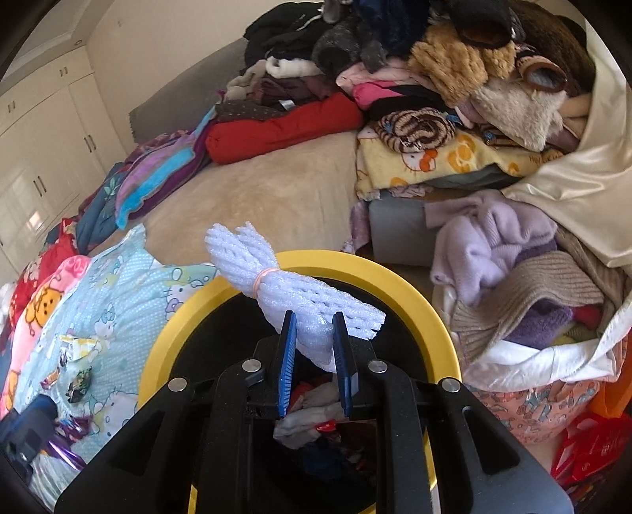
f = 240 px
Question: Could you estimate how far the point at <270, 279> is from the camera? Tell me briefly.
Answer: The point at <270, 279> has a depth from the camera of 156 millimeters.

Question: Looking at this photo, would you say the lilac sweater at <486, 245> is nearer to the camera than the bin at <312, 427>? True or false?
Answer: false

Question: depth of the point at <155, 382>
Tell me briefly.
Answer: The point at <155, 382> has a depth from the camera of 173 millimeters.

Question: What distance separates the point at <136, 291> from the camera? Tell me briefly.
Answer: The depth of the point at <136, 291> is 299 millimeters.

